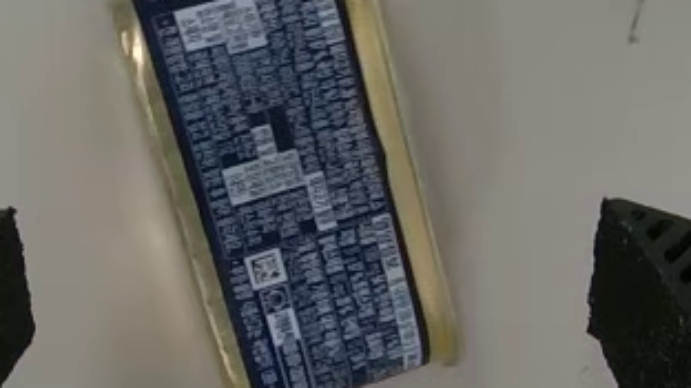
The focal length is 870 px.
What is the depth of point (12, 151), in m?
0.21
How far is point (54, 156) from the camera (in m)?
0.21
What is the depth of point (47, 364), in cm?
22.0
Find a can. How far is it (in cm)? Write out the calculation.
Position in the image: (293, 187)
Edges: (175, 210), (406, 140)
Size in the image = sqrt((406 - 175)**2 + (210 - 140)**2) = 241 px
True size ~ 4.9 cm
Distance from the camera = focal length * true size / size in the image = 870 * 4.9 / 241 = 17.7 cm
